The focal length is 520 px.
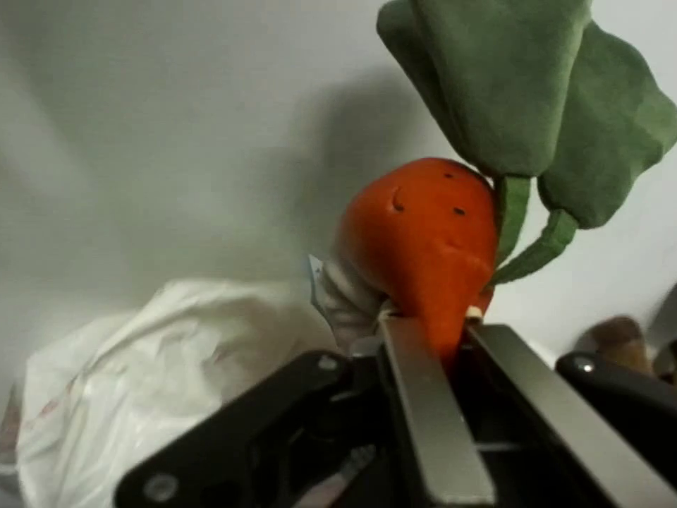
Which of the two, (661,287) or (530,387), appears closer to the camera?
(530,387)

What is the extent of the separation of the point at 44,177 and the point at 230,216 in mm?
93

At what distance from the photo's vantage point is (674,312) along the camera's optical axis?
395 mm

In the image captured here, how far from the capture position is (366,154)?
27.3 cm

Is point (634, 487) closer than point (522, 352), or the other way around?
point (634, 487)

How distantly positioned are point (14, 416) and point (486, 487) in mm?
369

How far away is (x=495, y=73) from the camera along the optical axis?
135 mm

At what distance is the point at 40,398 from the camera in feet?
1.034

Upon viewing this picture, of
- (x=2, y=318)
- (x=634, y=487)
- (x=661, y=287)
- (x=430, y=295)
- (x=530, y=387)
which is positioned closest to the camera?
(x=634, y=487)

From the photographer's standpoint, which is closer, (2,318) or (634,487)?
(634,487)

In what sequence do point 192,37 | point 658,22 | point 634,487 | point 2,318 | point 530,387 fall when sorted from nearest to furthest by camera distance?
point 634,487, point 530,387, point 192,37, point 658,22, point 2,318

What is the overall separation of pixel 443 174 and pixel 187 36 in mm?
143

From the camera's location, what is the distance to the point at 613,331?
0.372 m

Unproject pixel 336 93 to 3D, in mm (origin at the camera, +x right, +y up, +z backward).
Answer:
(-1, 77, -250)

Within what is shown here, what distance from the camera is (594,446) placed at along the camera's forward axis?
0.086m

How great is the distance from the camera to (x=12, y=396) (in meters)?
0.335

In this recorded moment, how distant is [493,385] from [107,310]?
0.841 ft

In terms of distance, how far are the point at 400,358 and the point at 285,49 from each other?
171 mm

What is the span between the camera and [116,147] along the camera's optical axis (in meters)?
0.248

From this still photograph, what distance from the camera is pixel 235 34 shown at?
22.7 cm

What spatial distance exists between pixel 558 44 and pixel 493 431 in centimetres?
9.7

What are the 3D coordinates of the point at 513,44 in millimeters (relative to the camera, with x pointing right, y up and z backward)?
(45, 54, -134)

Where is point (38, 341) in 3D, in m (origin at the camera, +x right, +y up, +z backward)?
(-0.183, -0.053, -0.312)
